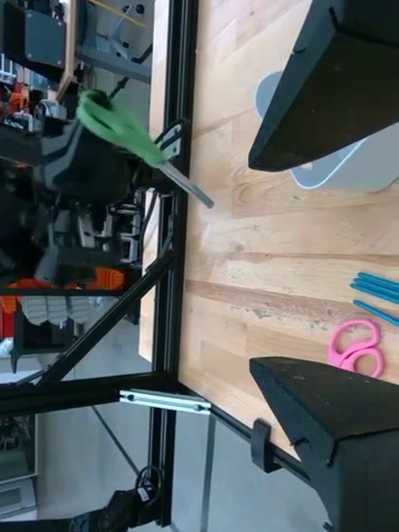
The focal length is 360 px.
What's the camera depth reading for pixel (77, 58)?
2.27 metres.
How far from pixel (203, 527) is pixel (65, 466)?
3.60 metres.
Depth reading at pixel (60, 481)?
4.95 metres.
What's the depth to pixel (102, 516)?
0.57 metres.
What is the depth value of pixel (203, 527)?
2.09 metres.
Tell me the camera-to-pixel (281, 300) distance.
0.42 metres.
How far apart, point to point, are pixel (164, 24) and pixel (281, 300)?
0.58 metres.
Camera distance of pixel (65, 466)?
4.86 metres.
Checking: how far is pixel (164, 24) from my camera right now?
0.70 metres.
